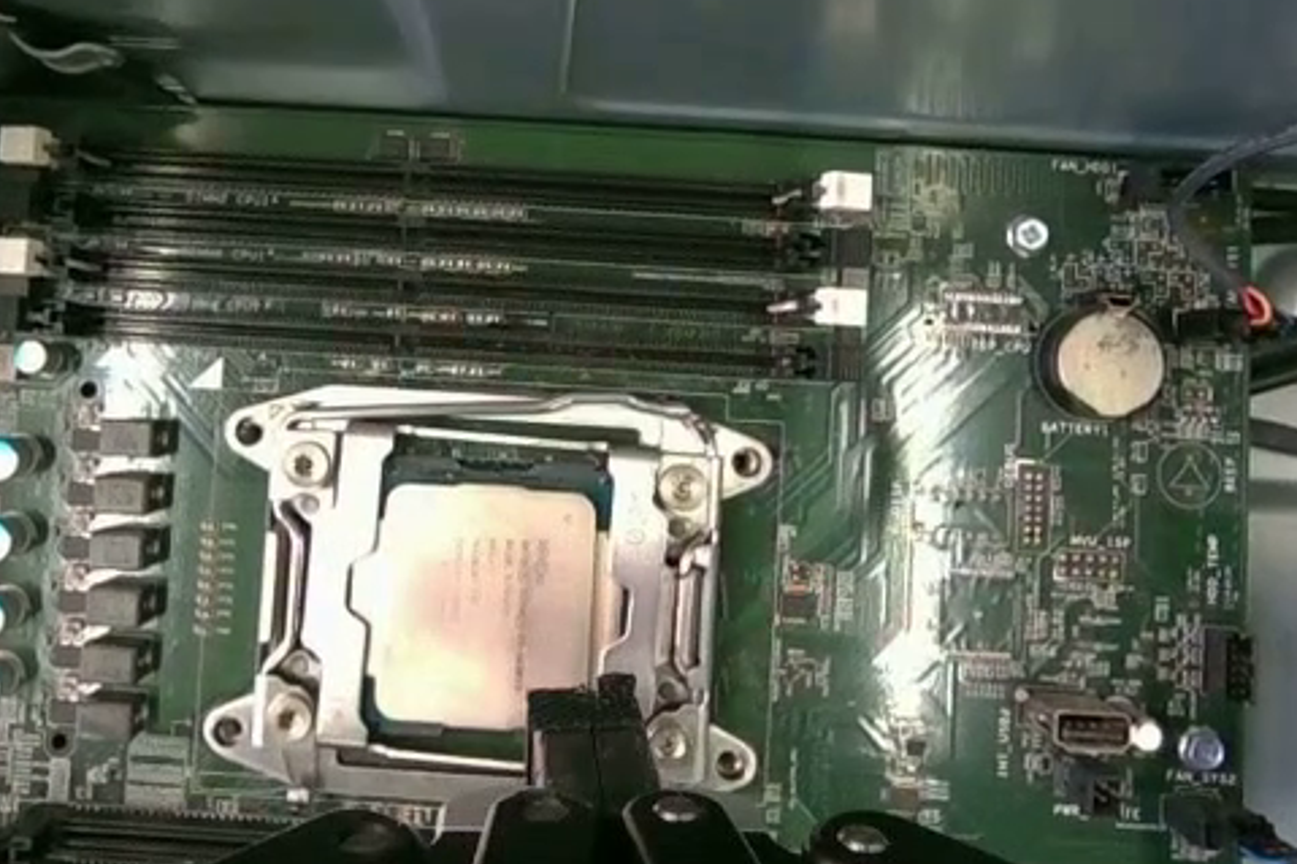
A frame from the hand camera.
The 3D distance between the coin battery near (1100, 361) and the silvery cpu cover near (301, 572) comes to 0.153 m.
